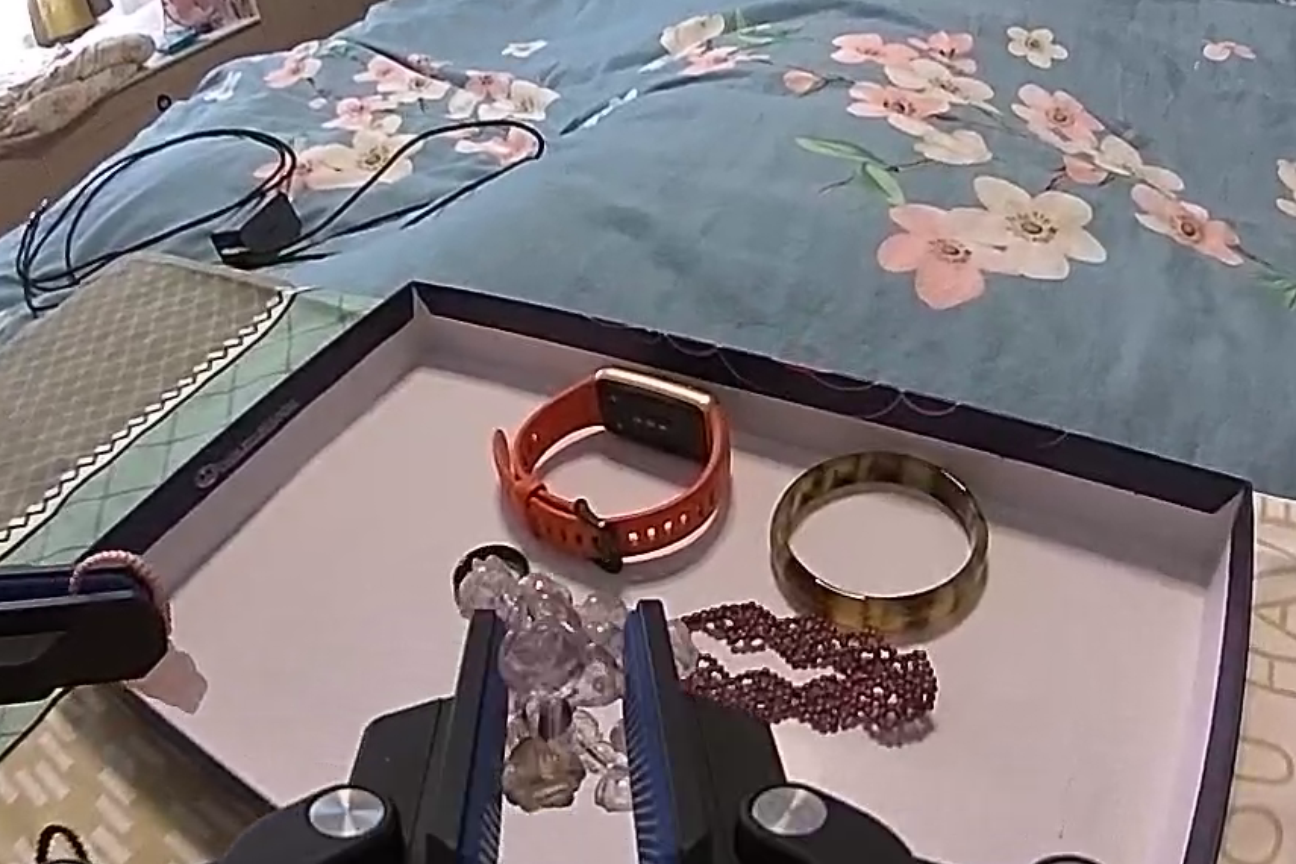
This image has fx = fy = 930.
**Question:** To get the orange watch over to the tray at (313, 534), would it have to go right or left in the image?
**Answer:** Left

**Question:** Is the orange watch thinner than 10 centimeters across?
**Answer:** Yes

